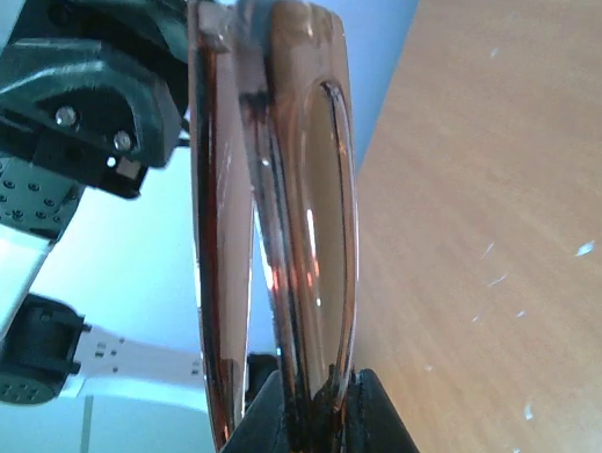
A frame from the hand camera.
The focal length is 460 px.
estimated depth of the spot at [548, 5]: 36 centimetres
the spot at [461, 324] camera distance: 40 centimetres
depth at the spot at [79, 218]: 75 centimetres
